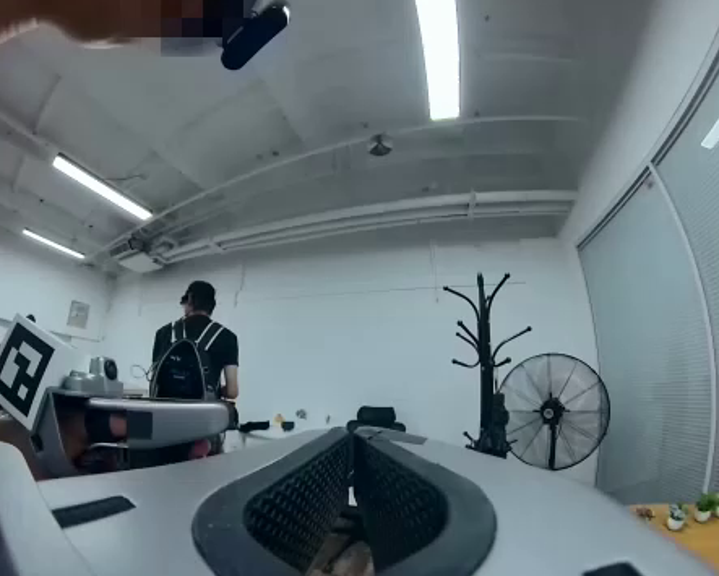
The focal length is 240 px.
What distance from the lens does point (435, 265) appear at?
2.375m

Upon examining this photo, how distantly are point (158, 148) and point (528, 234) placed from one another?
4.120 m

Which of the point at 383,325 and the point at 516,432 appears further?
the point at 383,325

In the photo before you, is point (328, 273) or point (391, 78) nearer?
point (391, 78)

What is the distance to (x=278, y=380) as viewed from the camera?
7.839 feet

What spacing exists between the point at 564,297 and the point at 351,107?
8.880 feet

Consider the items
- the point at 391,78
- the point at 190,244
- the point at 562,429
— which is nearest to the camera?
the point at 562,429

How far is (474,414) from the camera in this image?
1.799 m

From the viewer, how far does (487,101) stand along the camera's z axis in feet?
5.929

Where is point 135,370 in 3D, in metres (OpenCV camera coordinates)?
(-3.602, 1.279, 2.935)

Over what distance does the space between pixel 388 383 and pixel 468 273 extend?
4.237 feet

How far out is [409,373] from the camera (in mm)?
2074

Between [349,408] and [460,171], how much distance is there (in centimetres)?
265.9

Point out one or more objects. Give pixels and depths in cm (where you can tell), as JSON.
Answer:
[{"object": "standing fan", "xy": [557, 412], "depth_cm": 121.1}, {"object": "coat stand", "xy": [489, 361], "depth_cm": 86.9}, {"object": "backpack", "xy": [185, 361]}]

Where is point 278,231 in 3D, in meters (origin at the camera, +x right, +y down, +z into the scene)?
(-0.852, -0.606, 2.475)

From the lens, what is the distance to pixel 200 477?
0.058m

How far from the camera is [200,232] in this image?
3.087 meters

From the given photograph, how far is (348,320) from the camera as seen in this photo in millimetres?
2415
